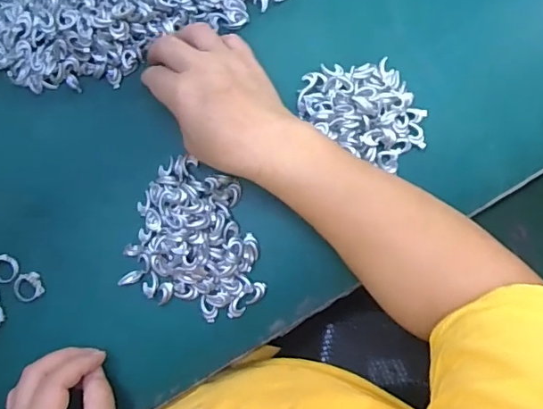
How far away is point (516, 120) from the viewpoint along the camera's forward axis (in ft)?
1.34

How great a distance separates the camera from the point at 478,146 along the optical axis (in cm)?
40.6

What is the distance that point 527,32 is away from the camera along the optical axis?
1.370 ft

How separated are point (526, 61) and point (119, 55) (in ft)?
1.05

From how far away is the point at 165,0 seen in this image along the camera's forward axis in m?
0.39

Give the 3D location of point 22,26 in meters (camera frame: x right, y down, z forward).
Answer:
(-0.199, -0.142, 0.392)

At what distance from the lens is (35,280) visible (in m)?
0.41

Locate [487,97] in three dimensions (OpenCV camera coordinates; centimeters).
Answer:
(16.8, -8.4, 41.2)

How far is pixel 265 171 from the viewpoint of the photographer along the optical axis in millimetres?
346

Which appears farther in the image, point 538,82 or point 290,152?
point 538,82

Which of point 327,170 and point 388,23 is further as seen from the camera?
point 388,23

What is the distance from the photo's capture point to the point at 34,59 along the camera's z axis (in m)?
0.40

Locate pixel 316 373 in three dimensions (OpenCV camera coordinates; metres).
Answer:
(0.026, 0.102, 0.322)

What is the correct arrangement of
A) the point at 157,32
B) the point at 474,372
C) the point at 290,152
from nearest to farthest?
the point at 474,372, the point at 290,152, the point at 157,32

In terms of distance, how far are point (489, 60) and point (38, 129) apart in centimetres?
37.3

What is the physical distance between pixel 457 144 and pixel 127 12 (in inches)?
10.79

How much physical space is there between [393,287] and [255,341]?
12.2cm

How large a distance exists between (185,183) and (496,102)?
0.25 m

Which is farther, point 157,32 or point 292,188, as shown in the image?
point 157,32

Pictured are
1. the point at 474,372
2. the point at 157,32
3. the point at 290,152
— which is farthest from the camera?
the point at 157,32

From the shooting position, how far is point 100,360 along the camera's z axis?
1.282ft

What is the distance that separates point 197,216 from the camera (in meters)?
0.39

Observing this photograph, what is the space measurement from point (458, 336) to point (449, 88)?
205mm
